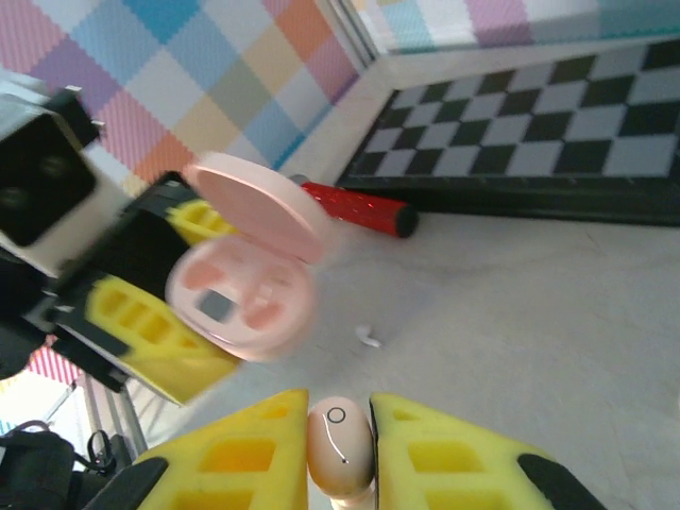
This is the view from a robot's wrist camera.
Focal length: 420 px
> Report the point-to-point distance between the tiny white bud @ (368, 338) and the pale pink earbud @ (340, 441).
33.1 centimeters
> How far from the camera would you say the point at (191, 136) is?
69.4 centimeters
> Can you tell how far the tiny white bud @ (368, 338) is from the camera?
41.4 centimeters
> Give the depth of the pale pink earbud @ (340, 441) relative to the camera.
8.8 centimeters
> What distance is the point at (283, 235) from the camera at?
14.2 centimeters
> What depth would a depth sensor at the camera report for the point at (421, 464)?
7.0 centimeters
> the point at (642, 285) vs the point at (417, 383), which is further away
the point at (417, 383)
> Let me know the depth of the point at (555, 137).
37.9 centimeters
